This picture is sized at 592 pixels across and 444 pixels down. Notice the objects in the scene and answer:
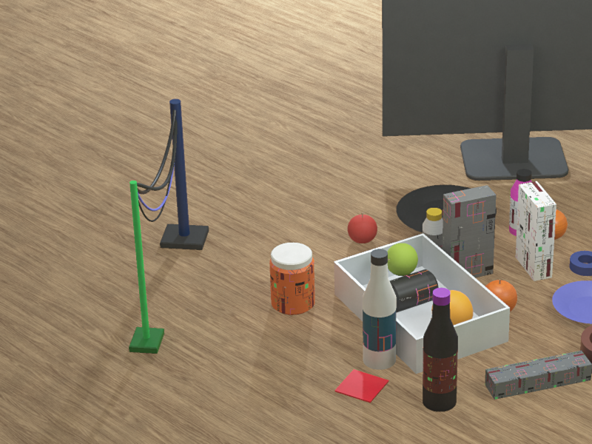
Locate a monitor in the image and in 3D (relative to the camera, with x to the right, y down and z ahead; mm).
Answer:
[489, 78], at (409, -304, 3742)

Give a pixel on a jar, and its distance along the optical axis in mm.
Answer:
(414, 289), 3334 mm

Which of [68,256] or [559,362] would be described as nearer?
[559,362]

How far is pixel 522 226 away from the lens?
135.96 inches

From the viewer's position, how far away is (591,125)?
12.487 feet

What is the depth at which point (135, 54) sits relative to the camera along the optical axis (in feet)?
14.274

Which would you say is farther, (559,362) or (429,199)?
(429,199)

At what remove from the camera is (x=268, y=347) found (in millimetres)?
3278

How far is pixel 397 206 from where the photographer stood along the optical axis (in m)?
3.672

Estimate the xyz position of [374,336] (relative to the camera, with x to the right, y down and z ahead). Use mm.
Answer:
(141, 205, 3173)

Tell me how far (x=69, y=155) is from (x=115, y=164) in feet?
0.376

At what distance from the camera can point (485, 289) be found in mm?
3288

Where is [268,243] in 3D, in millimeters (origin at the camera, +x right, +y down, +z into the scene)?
(-56, 43, 3589)

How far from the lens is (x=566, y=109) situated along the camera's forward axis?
3.785 meters

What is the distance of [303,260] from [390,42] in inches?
24.14

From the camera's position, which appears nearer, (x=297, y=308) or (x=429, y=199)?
(x=297, y=308)

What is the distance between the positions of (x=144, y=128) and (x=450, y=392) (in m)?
1.231

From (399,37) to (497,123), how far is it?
11.77 inches

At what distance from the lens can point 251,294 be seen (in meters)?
3.431
